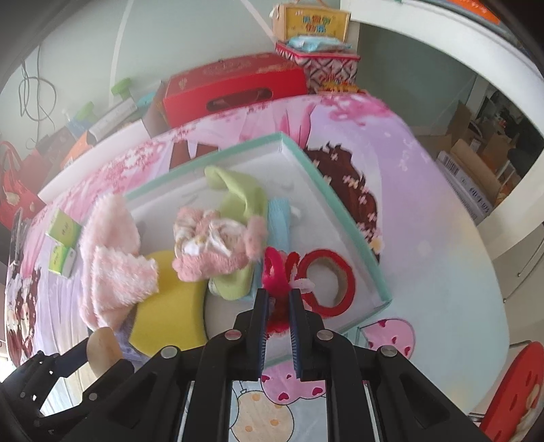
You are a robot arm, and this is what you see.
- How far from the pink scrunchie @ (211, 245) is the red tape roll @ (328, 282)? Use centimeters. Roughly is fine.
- about 11 centimeters
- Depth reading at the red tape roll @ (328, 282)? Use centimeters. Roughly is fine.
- about 18 centimeters
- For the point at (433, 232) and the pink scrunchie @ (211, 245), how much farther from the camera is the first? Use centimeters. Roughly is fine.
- about 6 centimeters
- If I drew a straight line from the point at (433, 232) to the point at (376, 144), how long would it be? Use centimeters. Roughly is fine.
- about 16 centimeters
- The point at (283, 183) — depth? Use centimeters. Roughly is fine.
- about 24 centimeters
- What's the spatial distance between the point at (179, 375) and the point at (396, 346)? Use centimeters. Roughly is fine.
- about 18 centimeters
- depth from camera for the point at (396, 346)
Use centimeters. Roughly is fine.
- about 15 centimeters
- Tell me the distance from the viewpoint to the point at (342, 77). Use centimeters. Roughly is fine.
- about 45 centimeters
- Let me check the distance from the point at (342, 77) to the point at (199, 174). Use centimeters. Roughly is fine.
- about 52 centimeters
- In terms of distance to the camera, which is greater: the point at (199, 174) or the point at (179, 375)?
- the point at (199, 174)
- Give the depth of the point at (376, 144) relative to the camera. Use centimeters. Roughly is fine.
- about 26 centimeters
